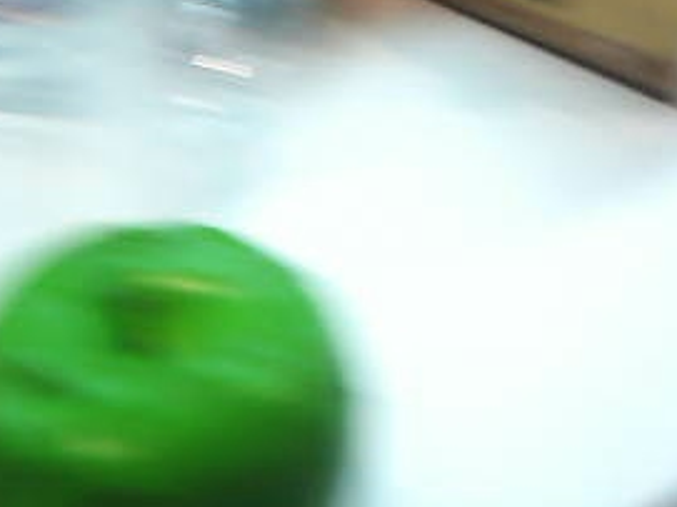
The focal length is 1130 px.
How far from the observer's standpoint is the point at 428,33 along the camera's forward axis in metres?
0.417

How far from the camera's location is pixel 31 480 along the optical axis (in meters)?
0.174

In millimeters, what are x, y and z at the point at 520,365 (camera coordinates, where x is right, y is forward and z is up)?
(45, 288, -28)

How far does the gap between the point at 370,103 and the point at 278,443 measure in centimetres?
21.3

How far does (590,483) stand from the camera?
0.855 ft

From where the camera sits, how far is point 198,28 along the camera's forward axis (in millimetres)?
352

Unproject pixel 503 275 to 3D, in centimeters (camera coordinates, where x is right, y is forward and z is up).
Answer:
(4.4, 31.4, -0.6)

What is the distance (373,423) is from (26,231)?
0.371 feet

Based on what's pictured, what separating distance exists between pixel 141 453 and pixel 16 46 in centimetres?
22.7

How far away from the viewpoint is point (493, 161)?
356mm

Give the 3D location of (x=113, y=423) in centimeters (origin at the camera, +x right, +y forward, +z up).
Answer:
(-3.5, 17.4, -2.7)

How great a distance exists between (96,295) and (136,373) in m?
0.020

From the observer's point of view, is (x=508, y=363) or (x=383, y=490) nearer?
(x=383, y=490)

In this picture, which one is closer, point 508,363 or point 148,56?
point 508,363

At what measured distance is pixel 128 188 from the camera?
1.078 ft

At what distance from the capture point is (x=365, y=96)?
1.244 ft

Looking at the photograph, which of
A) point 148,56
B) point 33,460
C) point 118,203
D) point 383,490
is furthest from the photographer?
point 148,56

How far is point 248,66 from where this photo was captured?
1.169 ft

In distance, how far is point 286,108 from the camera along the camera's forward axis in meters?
0.369

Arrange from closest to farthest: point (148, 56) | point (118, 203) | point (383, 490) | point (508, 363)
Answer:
1. point (383, 490)
2. point (508, 363)
3. point (118, 203)
4. point (148, 56)

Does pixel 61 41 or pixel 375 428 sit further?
pixel 61 41

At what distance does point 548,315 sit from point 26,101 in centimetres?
17.3

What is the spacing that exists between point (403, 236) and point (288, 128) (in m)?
0.061
